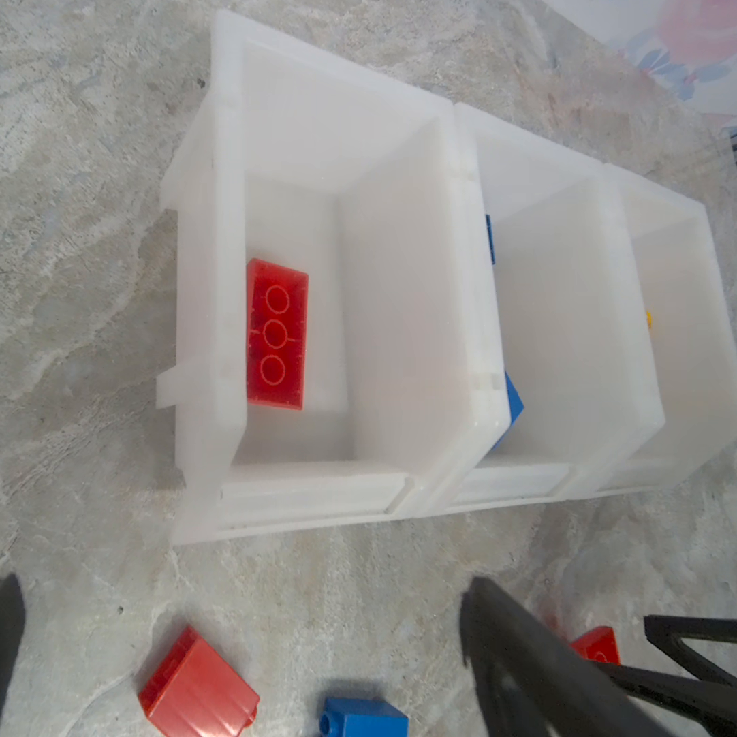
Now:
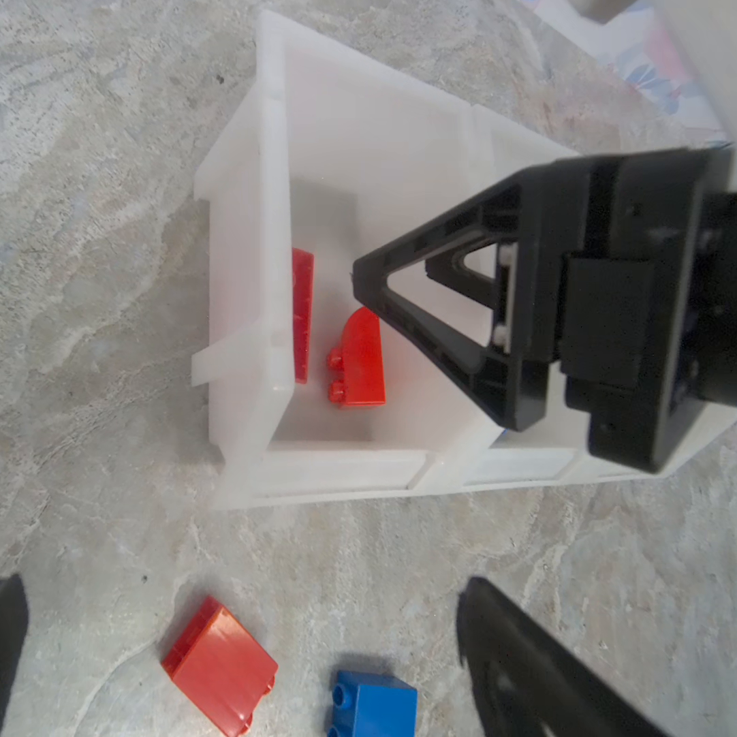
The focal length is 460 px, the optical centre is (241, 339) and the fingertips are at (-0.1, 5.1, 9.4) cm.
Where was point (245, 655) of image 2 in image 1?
[225, 688]
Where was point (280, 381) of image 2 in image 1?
[227, 410]
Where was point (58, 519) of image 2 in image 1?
[28, 551]
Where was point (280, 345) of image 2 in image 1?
[228, 373]
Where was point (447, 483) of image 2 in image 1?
[432, 505]
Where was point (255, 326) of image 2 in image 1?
[208, 351]
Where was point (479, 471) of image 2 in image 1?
[466, 491]
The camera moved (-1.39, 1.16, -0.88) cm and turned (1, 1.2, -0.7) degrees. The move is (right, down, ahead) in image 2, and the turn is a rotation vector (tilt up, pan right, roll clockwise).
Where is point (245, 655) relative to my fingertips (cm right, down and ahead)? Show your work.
In image 1: (225, 688)
Lens distortion: small
With the camera's turn undone = (225, 688) rotated by (-1, -1.2, 0.7) degrees = (211, 701)
Shift in y = 701 - 655 = 46 px
Pixels from centre = 701 - 339 = 362 px
Depth = (focal length × move down - pixels from centre × move ahead) / shift = (460 × 1.16 - 362 × (-0.88)) / 46 = (533.6 - (-318.56)) / 46 = 852.16 / 46 = 18.5 cm
Right of the camera ≈ 0.2 cm
Down from the camera ≈ 11.9 cm
Offset = (right, down, depth) - fingertips = (0.2, 11.9, 18.5) - (-0.1, 5.1, 9.4) = (0.3, 6.8, 9.1) cm
Between the fingers? no
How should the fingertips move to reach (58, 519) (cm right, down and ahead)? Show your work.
In image 1: (28, 551)
Lens distortion: small
With the camera's turn undone = (28, 551) rotated by (-1, -1.2, 0.7) degrees = (12, 560)
Shift in x = 12 - 58 = -46 px
Pixels from centre = 12 - 241 = -229 px
Depth = (focal length × move right - pixels from centre × move ahead) / shift = (460 × (-1.39) - (-229) × (-0.88)) / (-46) = (-639.4 - 201.52) / (-46) = -840.92 / (-46) = 18.3 cm
Right of the camera ≈ -7.3 cm
Down from the camera ≈ 6.7 cm
Offset = (right, down, depth) - fingertips = (-7.3, 6.7, 18.3) - (-0.1, 5.1, 9.4) = (-7.2, 1.6, 8.9) cm
Between the fingers? no
